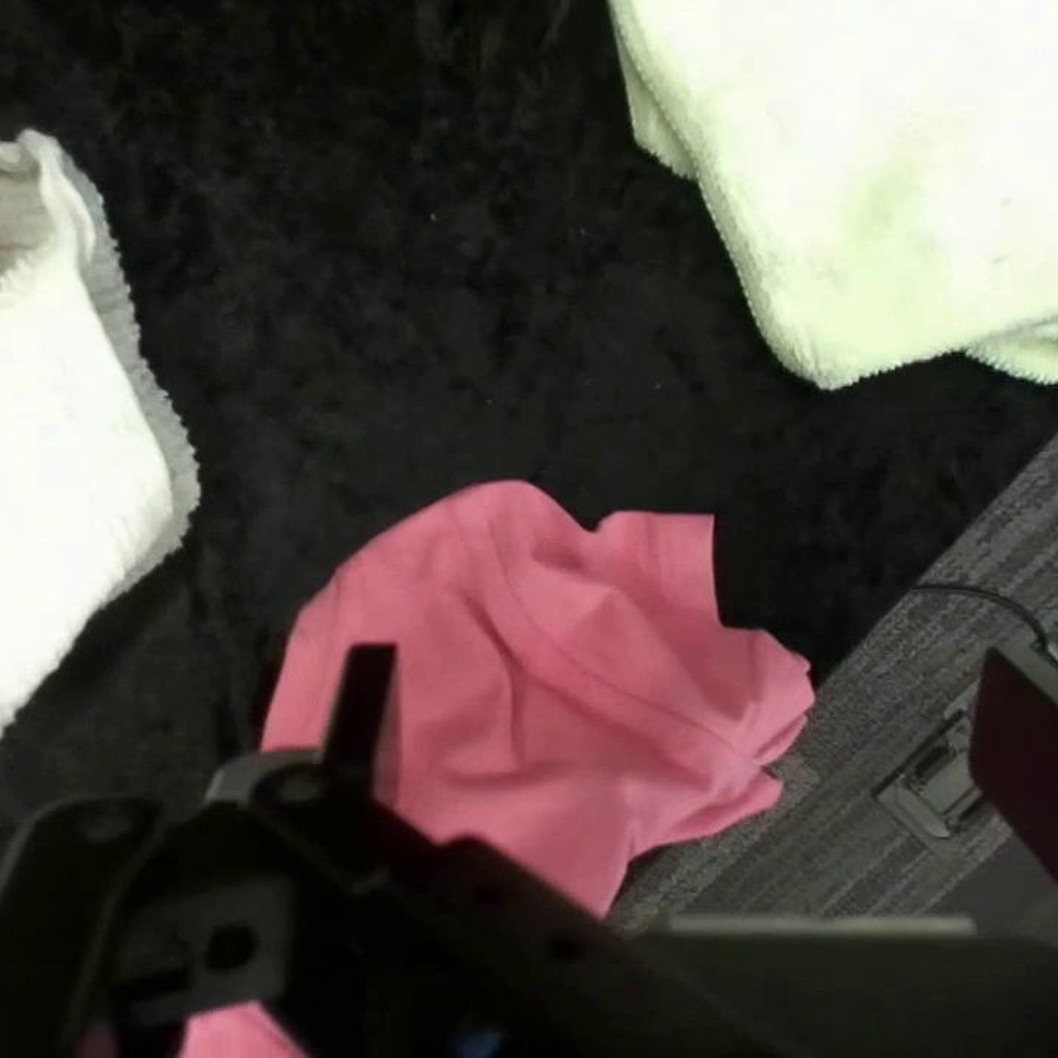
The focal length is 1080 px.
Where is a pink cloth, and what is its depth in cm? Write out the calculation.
Position in the image: (604, 710)
Edge pixels: (336, 572), (763, 765)
Size in pixels = √((763 - 336)² + (765 - 572)²) = 469 px
True size ≈ 13.2 cm
Depth = focal length · true size / size in pixels = 1080 · 13.2 / 469 = 30.4 cm
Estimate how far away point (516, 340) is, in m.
0.304
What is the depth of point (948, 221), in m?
0.279
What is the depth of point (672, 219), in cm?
29.9
